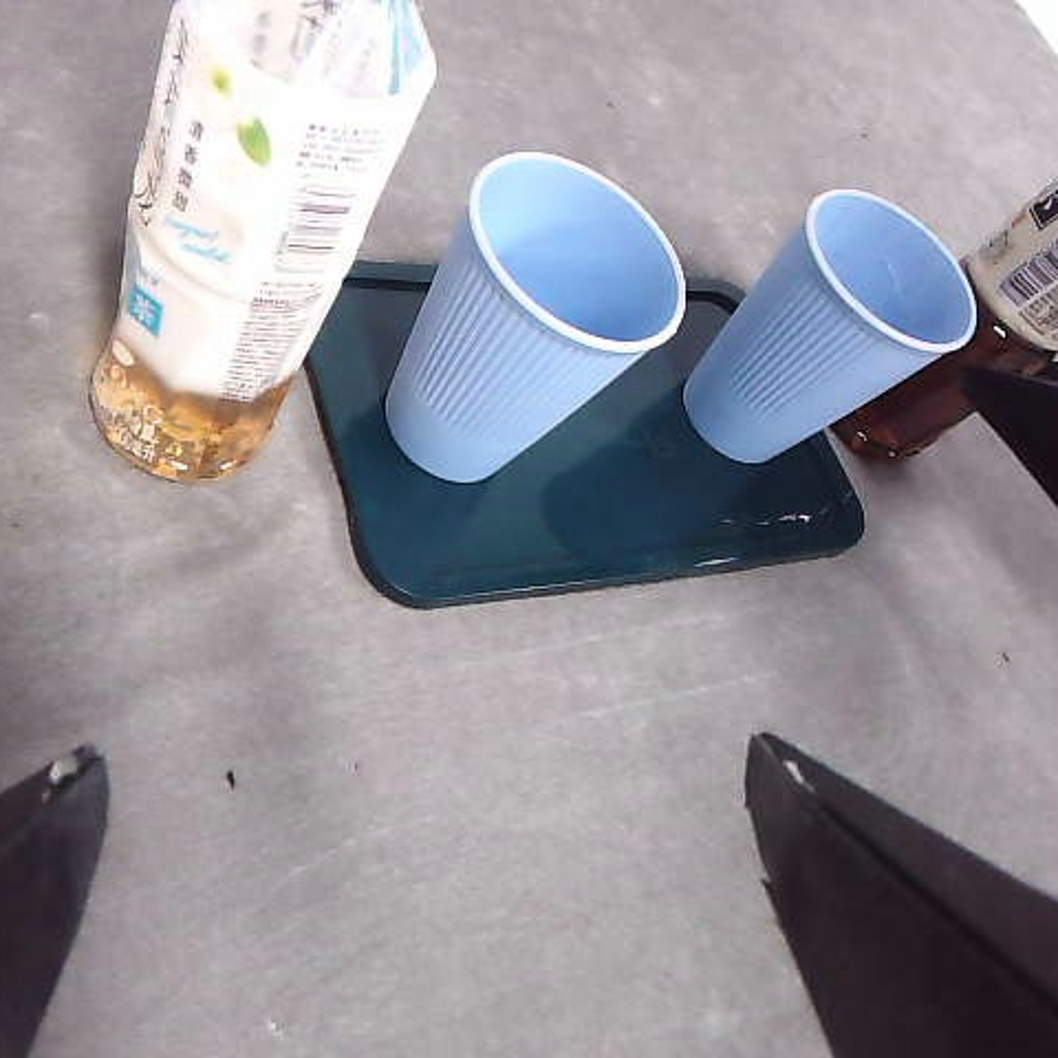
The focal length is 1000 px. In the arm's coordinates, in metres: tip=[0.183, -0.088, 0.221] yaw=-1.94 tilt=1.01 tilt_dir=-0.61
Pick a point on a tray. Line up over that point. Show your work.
Tray: at (591, 516)
Where the gripper would land: (176, 1026)
Error right in the image ≈ 0.144 m
Error up in the image ≈ 0.199 m
Image right, in the arm's axes = (cos(yaw), sin(yaw)) = (cos(-1.94), sin(-1.94)) = (-0.361, -0.933)
Image up, in the arm's axes = (-sin(yaw), cos(yaw)) = (0.933, -0.361)
Move = error right · image right + error up · image up = 0.144 · (-0.361, -0.933) + 0.199 · (0.933, -0.361) = (0.134, -0.206) m
Goal = tip + move = (0.183, -0.088) + (0.134, -0.206) = (0.317, -0.294) m
Distance to move = √(0.134² + (-0.206)²) = 0.246 m
Lined up before moving (within 0.02 m)? 0.246 ≥ 0.02, so no
